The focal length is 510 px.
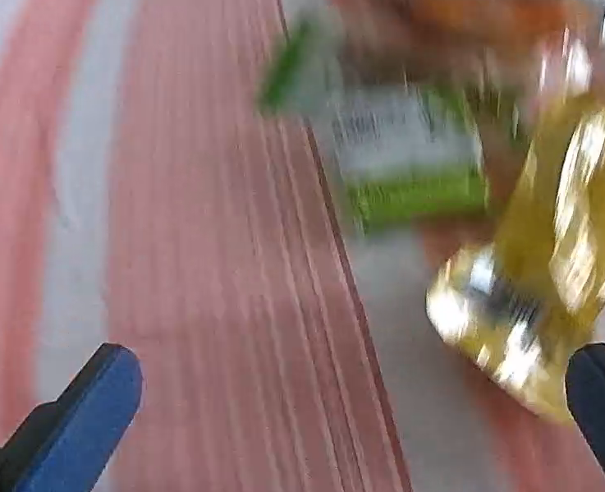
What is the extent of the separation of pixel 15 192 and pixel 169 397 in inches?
4.43

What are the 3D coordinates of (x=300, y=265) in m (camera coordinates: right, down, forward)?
(-0.001, 0.007, 0.180)

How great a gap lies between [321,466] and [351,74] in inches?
6.98

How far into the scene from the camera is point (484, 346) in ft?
0.447

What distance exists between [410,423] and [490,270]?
0.178ft

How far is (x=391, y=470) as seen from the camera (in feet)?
0.470

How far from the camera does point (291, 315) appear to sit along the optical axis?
170 mm

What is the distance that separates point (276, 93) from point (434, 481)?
0.175m

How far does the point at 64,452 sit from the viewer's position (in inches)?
3.10

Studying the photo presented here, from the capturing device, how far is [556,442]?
147 mm

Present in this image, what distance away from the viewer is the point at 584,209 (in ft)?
0.458

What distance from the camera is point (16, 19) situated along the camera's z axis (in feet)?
0.856

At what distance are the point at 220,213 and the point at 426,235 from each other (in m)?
0.078

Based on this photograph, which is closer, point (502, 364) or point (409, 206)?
point (502, 364)

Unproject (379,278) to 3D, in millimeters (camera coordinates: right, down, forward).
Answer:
(27, 12, 179)

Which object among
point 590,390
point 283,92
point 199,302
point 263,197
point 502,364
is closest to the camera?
point 590,390

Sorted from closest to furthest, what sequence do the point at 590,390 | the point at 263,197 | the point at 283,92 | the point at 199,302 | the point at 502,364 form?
the point at 590,390, the point at 502,364, the point at 199,302, the point at 263,197, the point at 283,92

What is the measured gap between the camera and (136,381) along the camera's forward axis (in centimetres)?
11.2

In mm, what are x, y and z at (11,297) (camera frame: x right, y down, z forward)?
(-108, 21, 166)

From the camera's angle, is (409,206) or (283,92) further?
(283,92)

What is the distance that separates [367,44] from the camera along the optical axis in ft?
0.824

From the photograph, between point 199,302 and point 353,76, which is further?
point 353,76
